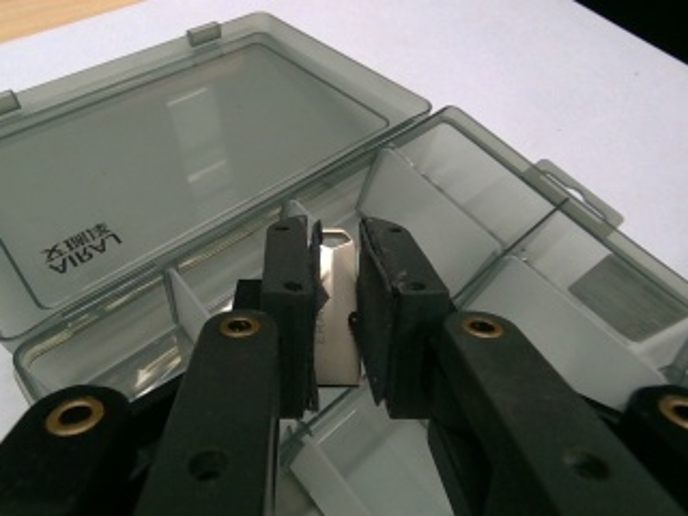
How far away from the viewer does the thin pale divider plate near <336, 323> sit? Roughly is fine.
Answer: ~3 in
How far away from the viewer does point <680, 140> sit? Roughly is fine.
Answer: ~12 in
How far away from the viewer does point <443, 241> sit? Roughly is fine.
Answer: ~8 in
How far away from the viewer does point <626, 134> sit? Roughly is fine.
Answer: ~12 in
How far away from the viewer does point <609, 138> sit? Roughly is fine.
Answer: ~12 in
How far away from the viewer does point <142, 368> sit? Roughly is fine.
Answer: ~6 in
